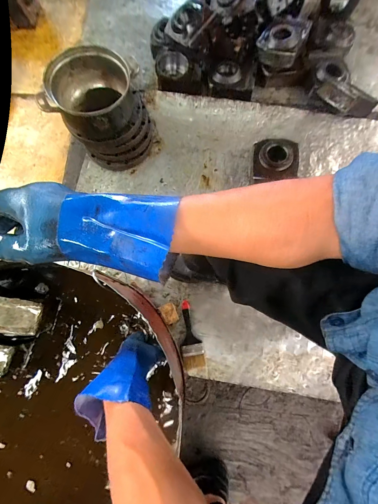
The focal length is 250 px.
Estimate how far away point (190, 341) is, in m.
0.760
